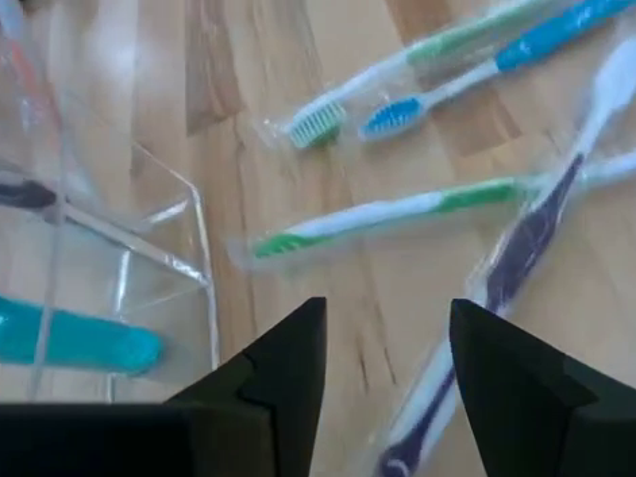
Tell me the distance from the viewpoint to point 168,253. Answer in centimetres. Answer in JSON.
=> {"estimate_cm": 22.5}
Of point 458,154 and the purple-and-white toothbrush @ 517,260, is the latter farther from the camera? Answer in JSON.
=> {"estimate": false}
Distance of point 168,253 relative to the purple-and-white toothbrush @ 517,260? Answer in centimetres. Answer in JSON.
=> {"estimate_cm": 16.5}
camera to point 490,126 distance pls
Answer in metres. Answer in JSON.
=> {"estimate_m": 0.174}
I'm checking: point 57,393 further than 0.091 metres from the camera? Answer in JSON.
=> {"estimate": true}
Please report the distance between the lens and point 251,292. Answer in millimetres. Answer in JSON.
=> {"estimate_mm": 194}
